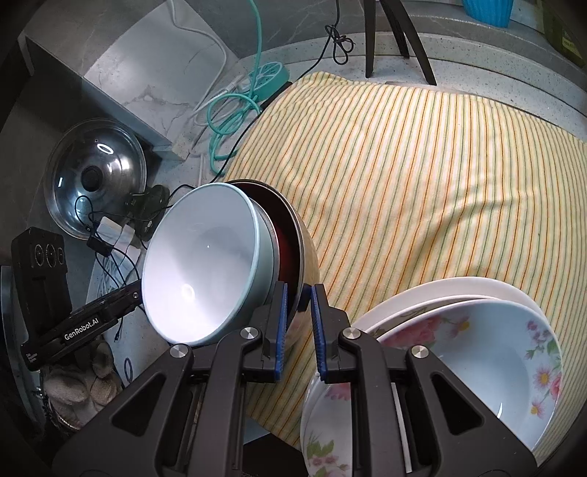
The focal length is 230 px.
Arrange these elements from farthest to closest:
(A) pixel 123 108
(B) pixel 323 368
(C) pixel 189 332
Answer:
(A) pixel 123 108, (C) pixel 189 332, (B) pixel 323 368

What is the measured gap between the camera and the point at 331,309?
0.097 m

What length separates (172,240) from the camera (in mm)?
156

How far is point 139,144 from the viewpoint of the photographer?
443mm

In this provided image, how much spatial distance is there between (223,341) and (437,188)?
0.186 meters

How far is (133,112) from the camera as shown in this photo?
319 mm

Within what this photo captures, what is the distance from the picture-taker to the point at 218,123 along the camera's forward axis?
440 mm

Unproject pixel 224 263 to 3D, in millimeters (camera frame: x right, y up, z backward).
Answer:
(-47, -21, -147)

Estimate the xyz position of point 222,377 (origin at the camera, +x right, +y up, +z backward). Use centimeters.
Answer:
(-2.1, -4.3, -5.4)

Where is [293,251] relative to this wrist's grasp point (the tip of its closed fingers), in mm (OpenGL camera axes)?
(-2, 25, -1)

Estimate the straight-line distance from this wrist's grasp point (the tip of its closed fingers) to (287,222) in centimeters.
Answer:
4.3

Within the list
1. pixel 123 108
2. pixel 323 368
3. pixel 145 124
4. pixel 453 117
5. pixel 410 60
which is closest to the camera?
pixel 323 368

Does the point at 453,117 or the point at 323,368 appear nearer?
the point at 323,368

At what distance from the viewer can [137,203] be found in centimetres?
44.9

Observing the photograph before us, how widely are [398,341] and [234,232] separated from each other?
0.120m

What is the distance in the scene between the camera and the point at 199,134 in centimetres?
45.1

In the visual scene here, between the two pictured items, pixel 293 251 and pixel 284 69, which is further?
pixel 284 69

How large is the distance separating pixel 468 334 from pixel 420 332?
3.4 cm

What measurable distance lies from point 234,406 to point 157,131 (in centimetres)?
50.5

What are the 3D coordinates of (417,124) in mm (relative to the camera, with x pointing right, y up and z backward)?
(127, 111, -191)

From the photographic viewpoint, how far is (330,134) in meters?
0.237

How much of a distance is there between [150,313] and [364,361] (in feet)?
0.436

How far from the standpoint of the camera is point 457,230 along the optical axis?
0.145m

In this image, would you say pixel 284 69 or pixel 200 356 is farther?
pixel 284 69

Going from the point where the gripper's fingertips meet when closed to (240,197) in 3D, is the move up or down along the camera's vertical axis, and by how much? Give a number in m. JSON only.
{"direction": "up", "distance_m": 0.058}

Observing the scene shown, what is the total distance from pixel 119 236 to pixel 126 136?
0.264 metres

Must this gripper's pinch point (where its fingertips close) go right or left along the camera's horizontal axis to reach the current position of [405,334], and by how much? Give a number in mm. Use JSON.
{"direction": "right", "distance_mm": 58}
